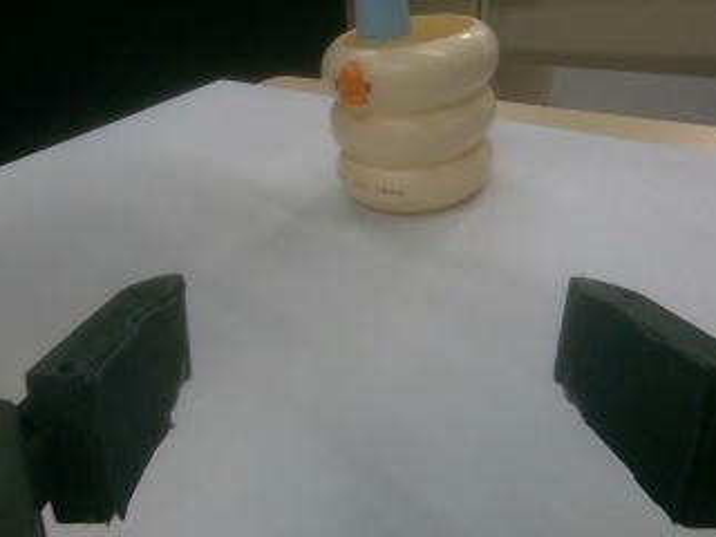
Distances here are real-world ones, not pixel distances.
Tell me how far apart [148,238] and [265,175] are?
10.6cm

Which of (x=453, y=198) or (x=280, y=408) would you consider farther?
(x=453, y=198)

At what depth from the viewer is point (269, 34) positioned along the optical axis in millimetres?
1096

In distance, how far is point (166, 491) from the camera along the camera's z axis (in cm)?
17.7

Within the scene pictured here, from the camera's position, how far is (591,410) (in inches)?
3.52

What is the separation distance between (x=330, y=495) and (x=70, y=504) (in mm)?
119

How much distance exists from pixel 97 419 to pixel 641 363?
0.08 meters

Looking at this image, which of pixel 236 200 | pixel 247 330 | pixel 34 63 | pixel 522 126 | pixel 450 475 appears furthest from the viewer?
pixel 34 63

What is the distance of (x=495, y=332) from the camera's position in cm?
22.5

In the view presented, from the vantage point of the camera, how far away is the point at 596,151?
35.2 centimetres

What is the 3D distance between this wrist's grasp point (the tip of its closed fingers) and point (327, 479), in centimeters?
9.5

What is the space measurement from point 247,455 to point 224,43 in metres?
0.98

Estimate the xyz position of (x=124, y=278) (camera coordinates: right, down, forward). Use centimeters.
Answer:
(-14.4, 0.6, 29.0)

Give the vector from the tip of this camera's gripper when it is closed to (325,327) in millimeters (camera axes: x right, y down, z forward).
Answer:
(-18, 23, 125)

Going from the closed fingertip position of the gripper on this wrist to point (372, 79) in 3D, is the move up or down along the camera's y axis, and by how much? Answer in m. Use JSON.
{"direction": "up", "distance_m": 0.107}

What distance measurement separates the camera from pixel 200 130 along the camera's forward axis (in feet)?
1.59

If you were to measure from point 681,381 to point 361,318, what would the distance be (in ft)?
0.58

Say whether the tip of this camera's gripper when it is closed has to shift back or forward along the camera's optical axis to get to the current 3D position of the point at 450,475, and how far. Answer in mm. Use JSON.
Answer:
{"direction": "forward", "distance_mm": 60}

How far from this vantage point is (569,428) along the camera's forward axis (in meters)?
0.18

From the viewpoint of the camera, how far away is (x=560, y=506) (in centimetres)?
16.1

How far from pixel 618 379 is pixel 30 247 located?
377 millimetres

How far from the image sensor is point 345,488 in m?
0.17

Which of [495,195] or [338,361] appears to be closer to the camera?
[338,361]

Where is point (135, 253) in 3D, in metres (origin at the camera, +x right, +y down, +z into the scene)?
(-0.147, -0.010, 0.312)

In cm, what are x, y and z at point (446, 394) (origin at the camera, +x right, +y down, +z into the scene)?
(3.6, 5.1, 20.0)

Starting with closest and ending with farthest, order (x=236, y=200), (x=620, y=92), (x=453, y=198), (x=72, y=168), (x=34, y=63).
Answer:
1. (x=453, y=198)
2. (x=236, y=200)
3. (x=72, y=168)
4. (x=34, y=63)
5. (x=620, y=92)

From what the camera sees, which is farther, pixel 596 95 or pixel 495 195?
pixel 596 95
